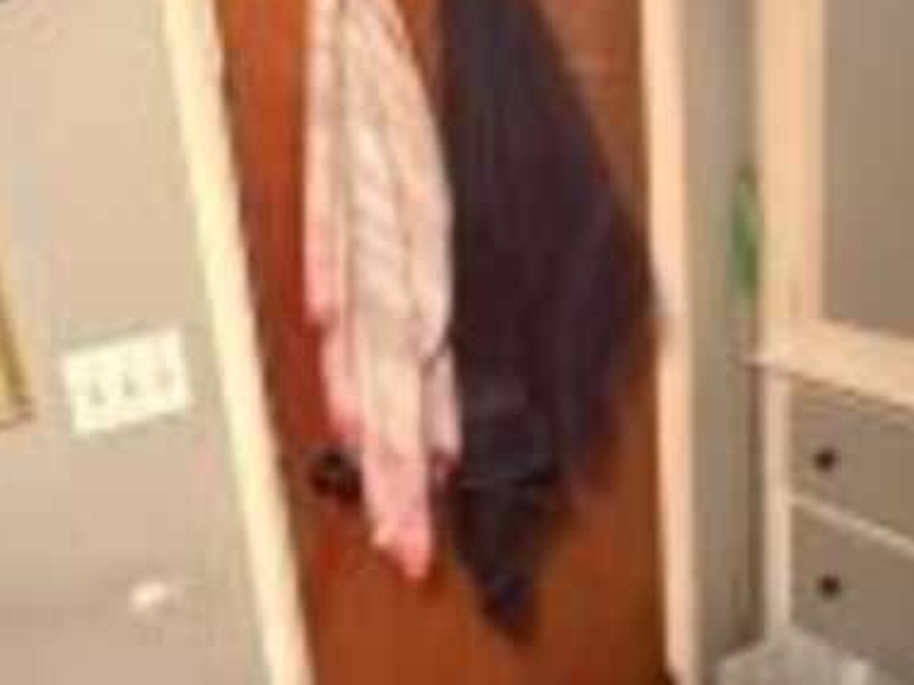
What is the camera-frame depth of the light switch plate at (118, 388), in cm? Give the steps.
Edge pixels: (65, 397), (191, 369)
Physical size parallel to the image plane ~ 17.4 cm
Apparent size = sqrt((191 - 65)**2 + (397 - 369)**2) = 129 px
Focal length ~ 1000 px
Depth = focal length * physical size / apparent size = 1000 * 17.4 / 129 = 134.9 cm
